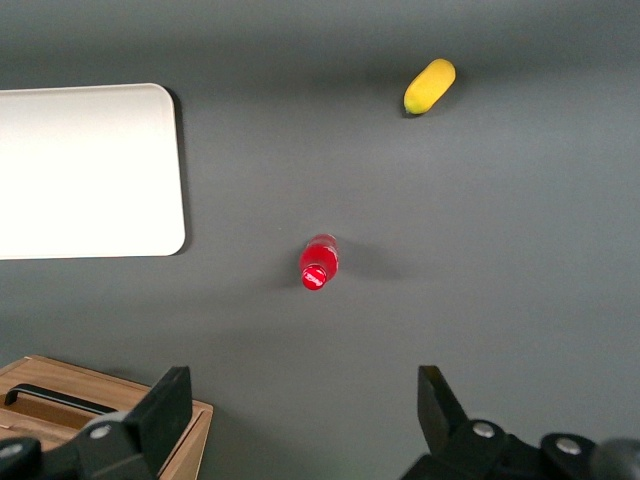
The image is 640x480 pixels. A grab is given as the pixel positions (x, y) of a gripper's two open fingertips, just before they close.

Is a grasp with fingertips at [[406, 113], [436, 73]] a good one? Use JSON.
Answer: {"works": false, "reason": "finger_hits_object"}

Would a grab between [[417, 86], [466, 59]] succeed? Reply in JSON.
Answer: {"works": false, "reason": "finger_hits_object"}

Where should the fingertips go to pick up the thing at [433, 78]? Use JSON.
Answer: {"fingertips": [[410, 73], [442, 103]]}

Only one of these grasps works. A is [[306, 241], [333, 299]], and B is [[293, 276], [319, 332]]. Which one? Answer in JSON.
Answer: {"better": "A", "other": "slips"}

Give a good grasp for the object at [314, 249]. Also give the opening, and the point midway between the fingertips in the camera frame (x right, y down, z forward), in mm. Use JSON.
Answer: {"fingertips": [[288, 272], [343, 270]], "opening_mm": 66, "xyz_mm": [-11, 37, 460]}

